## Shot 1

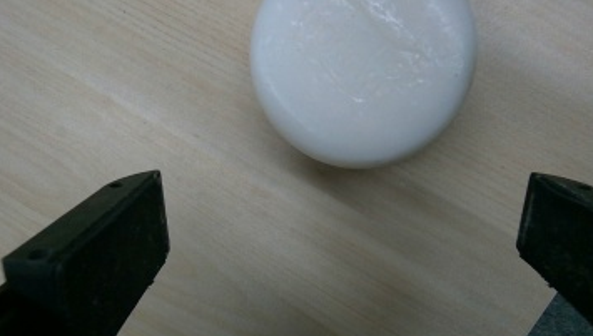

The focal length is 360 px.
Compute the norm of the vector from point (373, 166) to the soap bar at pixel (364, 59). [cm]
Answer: 3.0cm.
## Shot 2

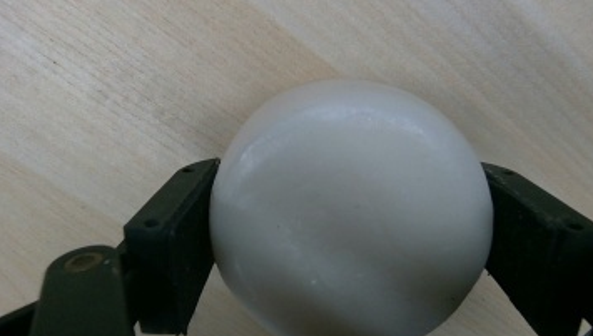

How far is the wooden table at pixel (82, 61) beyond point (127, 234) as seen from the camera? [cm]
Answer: 4.2cm.
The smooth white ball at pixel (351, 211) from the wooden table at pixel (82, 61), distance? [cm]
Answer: 9.2cm.
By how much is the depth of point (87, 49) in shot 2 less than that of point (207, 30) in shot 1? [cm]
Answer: 3.4cm.
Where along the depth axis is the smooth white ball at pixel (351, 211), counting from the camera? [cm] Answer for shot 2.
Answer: 7.4cm.
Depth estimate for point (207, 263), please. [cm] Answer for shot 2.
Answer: 8.7cm.
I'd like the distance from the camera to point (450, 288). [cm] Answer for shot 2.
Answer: 7.8cm.
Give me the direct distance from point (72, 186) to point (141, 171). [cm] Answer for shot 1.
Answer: 3.3cm.
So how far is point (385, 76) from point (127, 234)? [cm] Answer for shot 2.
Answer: 8.0cm.
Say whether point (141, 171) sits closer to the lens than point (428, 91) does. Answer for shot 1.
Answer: No.
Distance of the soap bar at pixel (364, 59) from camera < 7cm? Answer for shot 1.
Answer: No.
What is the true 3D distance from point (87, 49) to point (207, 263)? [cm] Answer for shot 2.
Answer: 7.3cm.
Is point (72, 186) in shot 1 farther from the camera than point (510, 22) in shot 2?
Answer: Yes.
